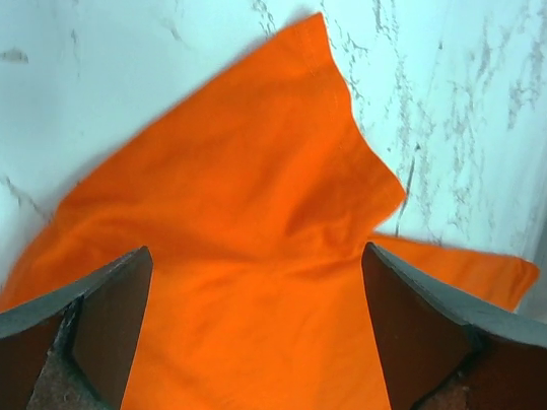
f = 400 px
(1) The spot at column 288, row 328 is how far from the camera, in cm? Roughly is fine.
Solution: The distance between the lens and the spot at column 288, row 328 is 30 cm.
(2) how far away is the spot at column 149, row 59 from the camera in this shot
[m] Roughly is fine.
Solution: From where the picture was taken, the spot at column 149, row 59 is about 0.20 m away.
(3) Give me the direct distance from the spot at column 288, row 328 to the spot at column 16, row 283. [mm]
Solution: Going straight from the spot at column 288, row 328 to the spot at column 16, row 283 covers 189 mm.
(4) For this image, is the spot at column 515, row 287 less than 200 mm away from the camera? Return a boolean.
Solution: false
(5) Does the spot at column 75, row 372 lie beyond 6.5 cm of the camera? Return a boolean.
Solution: true
